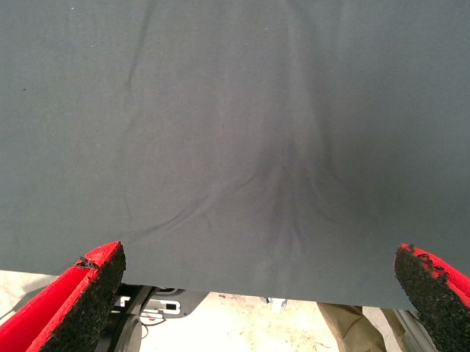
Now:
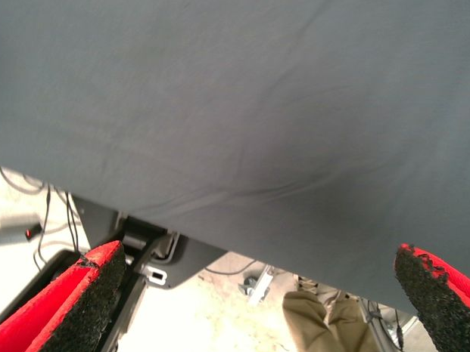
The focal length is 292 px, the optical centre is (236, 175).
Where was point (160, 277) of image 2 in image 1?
[174, 307]
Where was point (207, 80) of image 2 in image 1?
[68, 145]
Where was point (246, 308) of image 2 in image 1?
[274, 315]
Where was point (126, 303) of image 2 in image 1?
[117, 347]
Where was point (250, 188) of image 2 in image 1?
[145, 226]
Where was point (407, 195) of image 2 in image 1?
[290, 195]
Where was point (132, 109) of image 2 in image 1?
[17, 186]
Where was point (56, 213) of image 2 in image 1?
hidden
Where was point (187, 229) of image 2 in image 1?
hidden
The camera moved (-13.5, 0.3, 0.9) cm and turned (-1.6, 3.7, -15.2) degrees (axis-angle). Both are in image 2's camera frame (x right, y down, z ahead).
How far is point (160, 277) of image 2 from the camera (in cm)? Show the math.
In image 1: (174, 307)
Lens distortion: small
Without the rotation = (174, 307) rotated by (1.6, -3.7, 15.2) degrees = (123, 276)
Disparity in x = 123 - 160 = -37 px
Pixels from centre = 123 - 236 = -113 px
Depth = (focal length · move right - pixels from centre · move ahead) / disparity = (292 · (-13.5) - (-113) · 0.9) / (-37) = (-3942 - (-101.7)) / (-37) = -3840.3 / (-37) = 103.8 cm
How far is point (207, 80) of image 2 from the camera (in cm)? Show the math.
In image 1: (68, 145)
Lens distortion: small
Without the rotation = (68, 145) rotated by (1.6, -3.7, 15.2) degrees = (57, 88)
Disparity in x = 57 - 207 = -150 px
Pixels from centre = 57 - 236 = -179 px
Depth = (focal length · move right - pixels from centre · move ahead) / disparity = (292 · (-13.5) - (-179) · 0.9) / (-150) = (-3942 - (-161.1)) / (-150) = -3780.9 / (-150) = 25.2 cm
